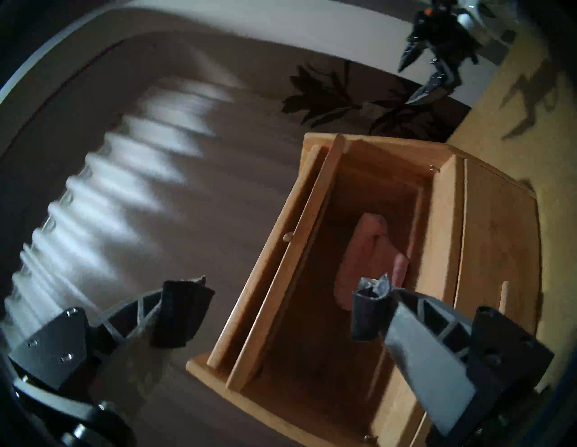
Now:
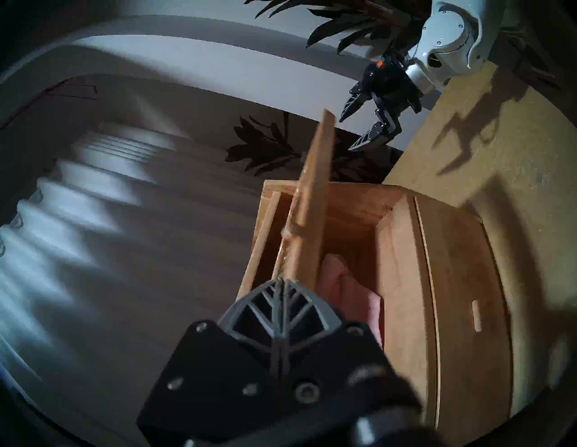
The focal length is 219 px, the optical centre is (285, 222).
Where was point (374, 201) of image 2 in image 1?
[419, 160]
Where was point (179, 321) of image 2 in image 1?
[231, 263]
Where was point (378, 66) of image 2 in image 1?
[427, 13]
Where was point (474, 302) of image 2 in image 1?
[505, 283]
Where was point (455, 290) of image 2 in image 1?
[486, 267]
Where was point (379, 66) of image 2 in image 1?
[429, 14]
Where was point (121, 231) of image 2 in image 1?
[185, 181]
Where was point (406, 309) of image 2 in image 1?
[429, 277]
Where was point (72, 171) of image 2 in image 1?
[138, 125]
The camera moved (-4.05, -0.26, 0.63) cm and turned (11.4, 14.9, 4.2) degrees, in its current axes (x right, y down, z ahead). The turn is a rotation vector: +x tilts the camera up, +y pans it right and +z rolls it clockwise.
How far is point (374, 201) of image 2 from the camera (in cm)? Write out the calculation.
Match in image 1: (419, 160)
Lens distortion: too large to triangulate
Depth: about 37.1 cm
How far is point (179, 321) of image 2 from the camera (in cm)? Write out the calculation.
Match in image 1: (231, 263)
Lens distortion: too large to triangulate
Depth: about 98.4 cm
